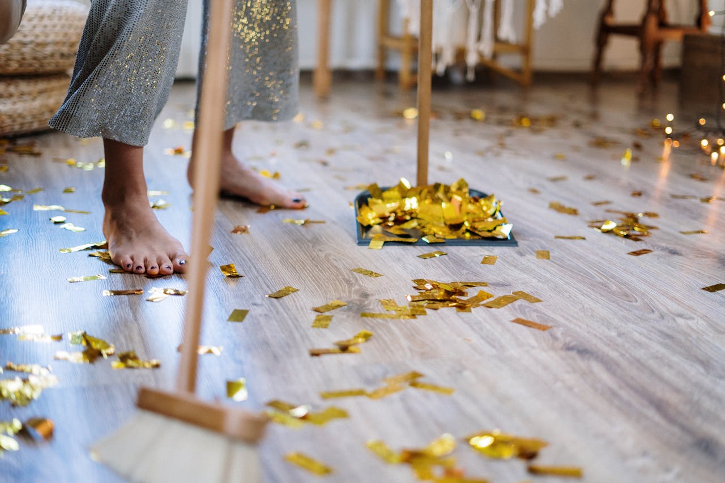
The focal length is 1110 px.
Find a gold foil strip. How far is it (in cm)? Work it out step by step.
Position in the image: (555, 470)
Endpoints: (526, 469), (583, 473)
Span in pixels = √((583 - 526)² + (473 - 469)²) = 57 px
True span ≈ 6.0 cm
Depth = focal length · true span / span in pixels = 1110 · 6.0 / 57 = 116.8 cm
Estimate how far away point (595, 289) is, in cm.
162.5
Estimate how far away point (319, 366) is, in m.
1.360
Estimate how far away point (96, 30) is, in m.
1.614
